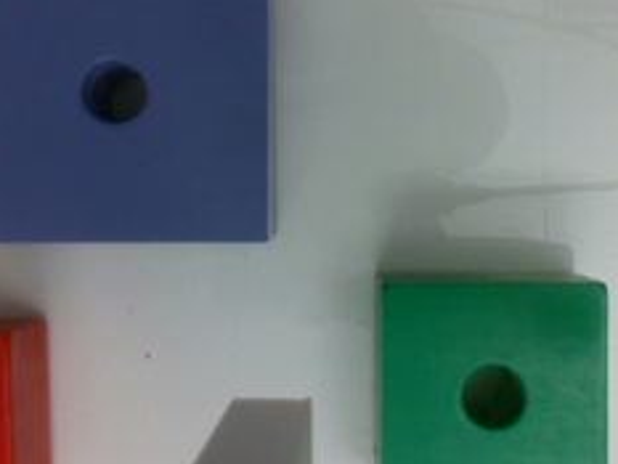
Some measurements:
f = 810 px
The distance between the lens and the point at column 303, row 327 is 24.5 centimetres.
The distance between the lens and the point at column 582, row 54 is 23.7 centimetres.
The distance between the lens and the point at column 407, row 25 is 23.8 centimetres.
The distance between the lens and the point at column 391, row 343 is 21.3 centimetres.
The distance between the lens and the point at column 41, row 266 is 24.6 centimetres.
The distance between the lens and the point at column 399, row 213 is 24.2 centimetres.
